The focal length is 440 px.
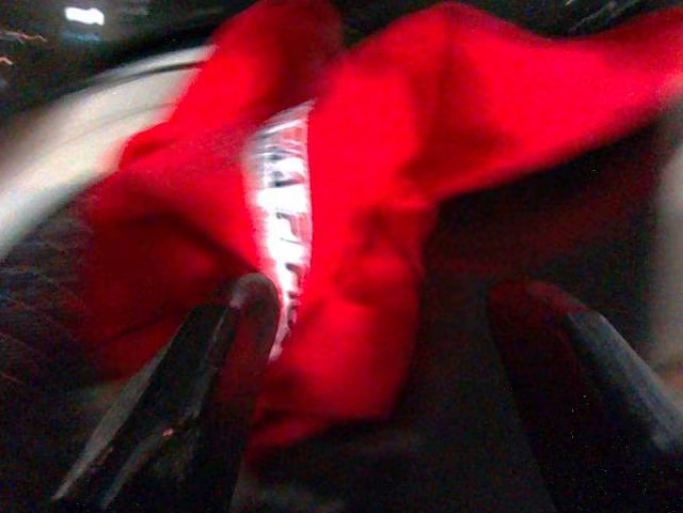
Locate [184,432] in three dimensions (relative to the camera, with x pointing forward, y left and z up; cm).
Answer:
(5.8, 2.2, -2.4)

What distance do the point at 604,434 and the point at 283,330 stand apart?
0.251 ft

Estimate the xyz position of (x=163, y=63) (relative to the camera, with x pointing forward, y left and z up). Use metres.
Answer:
(0.375, 0.157, 0.168)

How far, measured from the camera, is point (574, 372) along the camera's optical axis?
6.8 centimetres

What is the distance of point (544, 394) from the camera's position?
0.075 metres

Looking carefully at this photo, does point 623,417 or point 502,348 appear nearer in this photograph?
point 623,417

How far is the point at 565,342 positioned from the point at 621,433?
0.053ft

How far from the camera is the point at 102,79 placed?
360 millimetres

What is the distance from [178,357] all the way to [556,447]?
63mm

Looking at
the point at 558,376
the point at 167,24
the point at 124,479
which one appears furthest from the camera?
the point at 167,24

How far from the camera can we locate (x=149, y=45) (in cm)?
35.4

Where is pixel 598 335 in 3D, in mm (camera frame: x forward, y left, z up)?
(69, -41, -13)

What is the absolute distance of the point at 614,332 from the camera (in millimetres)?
70

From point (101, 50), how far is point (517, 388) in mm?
379

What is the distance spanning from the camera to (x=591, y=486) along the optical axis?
0.063 metres

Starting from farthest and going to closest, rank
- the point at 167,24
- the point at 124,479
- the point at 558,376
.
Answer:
the point at 167,24
the point at 558,376
the point at 124,479

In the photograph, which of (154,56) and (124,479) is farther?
(154,56)

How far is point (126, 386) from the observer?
61mm

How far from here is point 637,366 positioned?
64mm

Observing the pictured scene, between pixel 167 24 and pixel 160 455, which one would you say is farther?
pixel 167 24

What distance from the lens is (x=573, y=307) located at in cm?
7.5

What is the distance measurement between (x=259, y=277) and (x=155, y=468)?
0.152 ft

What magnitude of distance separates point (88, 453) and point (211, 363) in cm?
1.9
